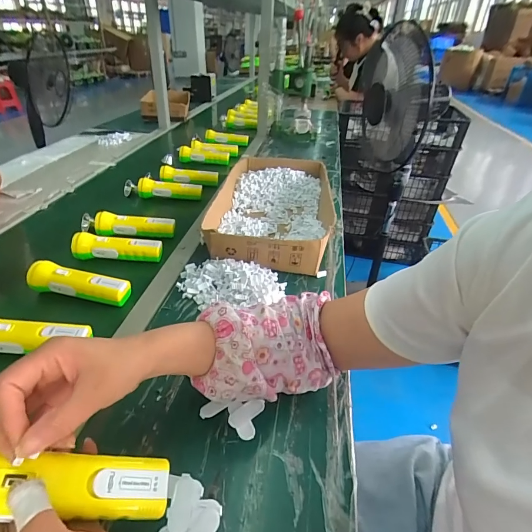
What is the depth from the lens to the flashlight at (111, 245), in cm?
66.0
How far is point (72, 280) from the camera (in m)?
0.546
